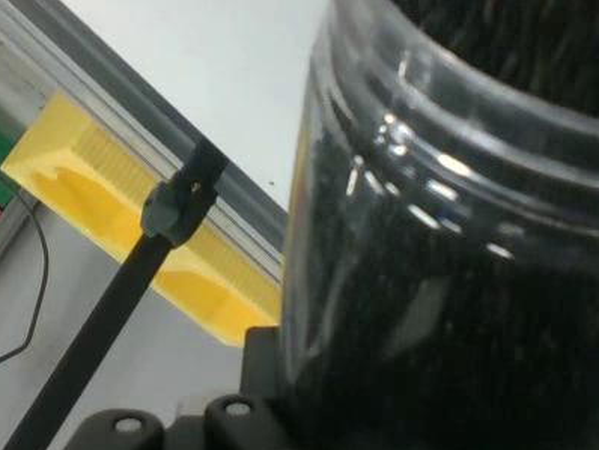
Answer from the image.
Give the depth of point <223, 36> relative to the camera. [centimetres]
42.6 centimetres.
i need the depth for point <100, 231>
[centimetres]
82.2 centimetres.
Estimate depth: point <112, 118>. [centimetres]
66.5 centimetres.
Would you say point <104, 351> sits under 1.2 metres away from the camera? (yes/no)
Yes.
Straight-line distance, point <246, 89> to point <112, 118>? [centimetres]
23.7 centimetres.
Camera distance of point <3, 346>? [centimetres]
191.3 centimetres.
